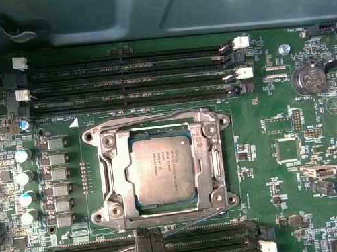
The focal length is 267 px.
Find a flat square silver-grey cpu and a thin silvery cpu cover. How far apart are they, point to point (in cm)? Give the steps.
Flat square silver-grey cpu: at (161, 167), depth ≈ 17.7 cm
Thin silvery cpu cover: at (124, 192), depth ≈ 17.6 cm
Offset across the image ≈ 2.9 cm
Depth offset = 17.7 − 17.6 = 0.1 cm
Total distance = √(offset across the image² + depth offset²) = √(2.9² + 0.1²) = 2.9 cm
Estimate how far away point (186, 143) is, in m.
0.178
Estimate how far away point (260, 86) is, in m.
0.190
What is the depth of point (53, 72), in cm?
18.1
